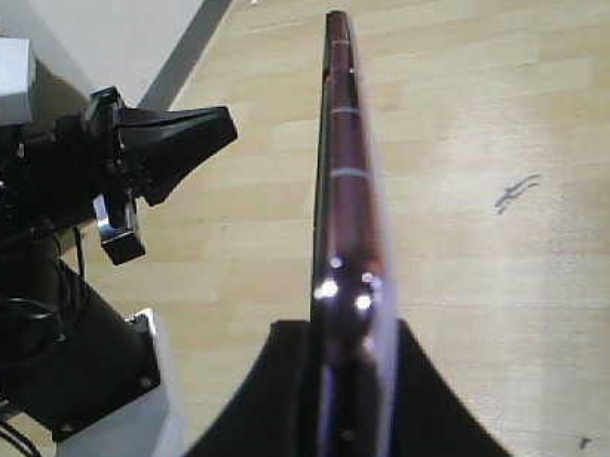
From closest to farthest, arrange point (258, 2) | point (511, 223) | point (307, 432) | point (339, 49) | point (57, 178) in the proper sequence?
point (307, 432)
point (339, 49)
point (57, 178)
point (511, 223)
point (258, 2)

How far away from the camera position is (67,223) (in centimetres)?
46.9

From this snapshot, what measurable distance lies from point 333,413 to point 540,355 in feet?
4.247

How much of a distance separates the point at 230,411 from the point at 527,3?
2114 mm

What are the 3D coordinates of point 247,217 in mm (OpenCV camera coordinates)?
(-145, -28, 1858)

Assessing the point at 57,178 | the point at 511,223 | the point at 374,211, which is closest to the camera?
the point at 374,211

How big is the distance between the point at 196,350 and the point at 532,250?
29.42 inches

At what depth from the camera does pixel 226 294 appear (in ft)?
5.601

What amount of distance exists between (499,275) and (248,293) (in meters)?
0.570

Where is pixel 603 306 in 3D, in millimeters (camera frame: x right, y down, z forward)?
(537, 141, 1308)

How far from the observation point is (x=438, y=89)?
6.207 feet

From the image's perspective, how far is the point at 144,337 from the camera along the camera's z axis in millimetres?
618

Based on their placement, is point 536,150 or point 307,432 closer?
point 307,432

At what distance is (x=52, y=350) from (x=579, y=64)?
5.177 ft

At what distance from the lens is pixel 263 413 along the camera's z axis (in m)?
0.086

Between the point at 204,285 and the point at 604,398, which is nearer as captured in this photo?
the point at 604,398

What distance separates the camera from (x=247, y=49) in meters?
2.419

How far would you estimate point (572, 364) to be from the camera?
126.0 cm

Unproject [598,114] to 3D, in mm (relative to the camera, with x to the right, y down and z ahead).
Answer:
(663, -256, 1617)

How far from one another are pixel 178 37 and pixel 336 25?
2342 mm

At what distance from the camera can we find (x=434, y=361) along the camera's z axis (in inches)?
53.90

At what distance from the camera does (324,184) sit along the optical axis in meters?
0.109

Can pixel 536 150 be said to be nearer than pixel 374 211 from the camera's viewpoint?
No
